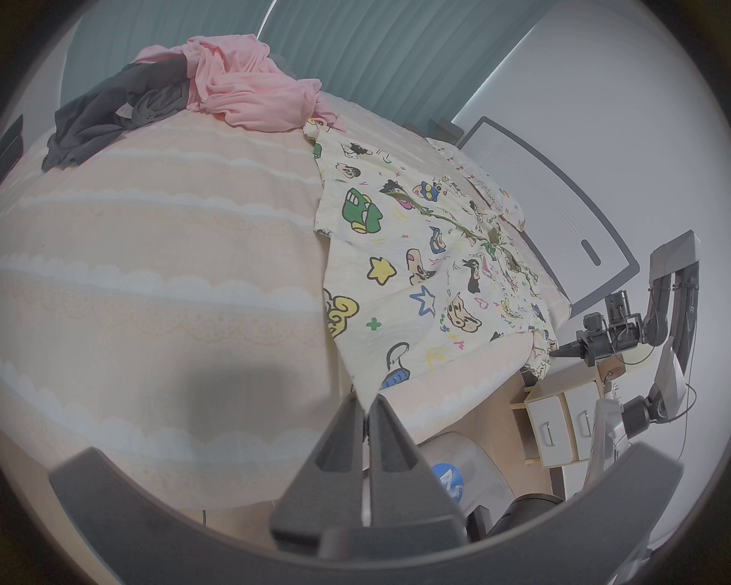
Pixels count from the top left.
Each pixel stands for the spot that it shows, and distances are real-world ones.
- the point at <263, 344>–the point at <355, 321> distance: 2.0 inches
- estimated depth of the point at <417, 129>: 54.4 inches
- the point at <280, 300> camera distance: 4.3 inches
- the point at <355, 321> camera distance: 4.3 inches
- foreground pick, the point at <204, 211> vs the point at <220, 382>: the point at <220, 382>
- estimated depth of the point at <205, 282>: 3.6 inches
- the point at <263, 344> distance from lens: 3.6 inches
